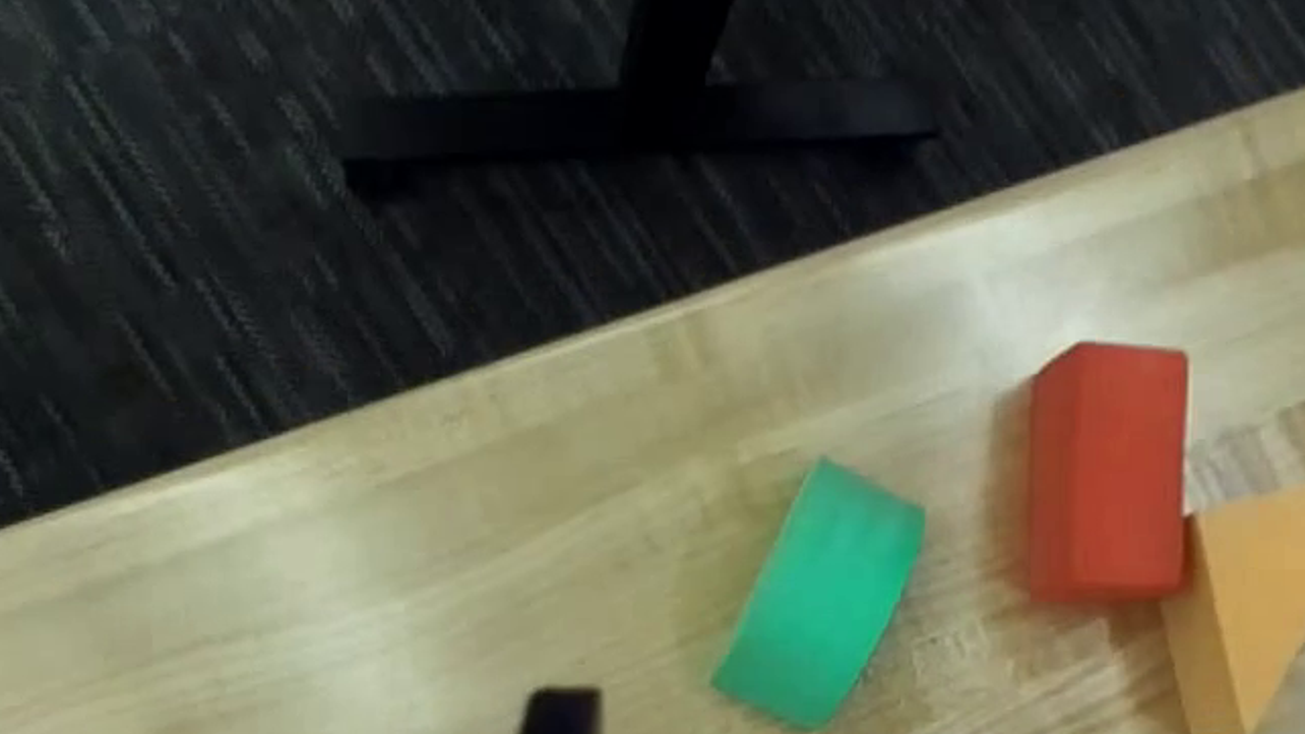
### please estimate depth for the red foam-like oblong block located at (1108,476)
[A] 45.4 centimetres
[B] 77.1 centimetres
A

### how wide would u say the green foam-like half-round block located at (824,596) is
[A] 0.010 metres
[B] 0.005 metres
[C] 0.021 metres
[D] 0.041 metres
D

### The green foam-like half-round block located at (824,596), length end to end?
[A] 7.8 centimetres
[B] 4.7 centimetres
A

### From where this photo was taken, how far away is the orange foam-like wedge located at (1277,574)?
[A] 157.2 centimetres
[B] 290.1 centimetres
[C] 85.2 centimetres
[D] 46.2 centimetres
D

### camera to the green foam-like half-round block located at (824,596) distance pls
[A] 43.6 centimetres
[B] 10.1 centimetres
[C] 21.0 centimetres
A

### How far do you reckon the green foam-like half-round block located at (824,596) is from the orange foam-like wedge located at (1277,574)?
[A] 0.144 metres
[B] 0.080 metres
A

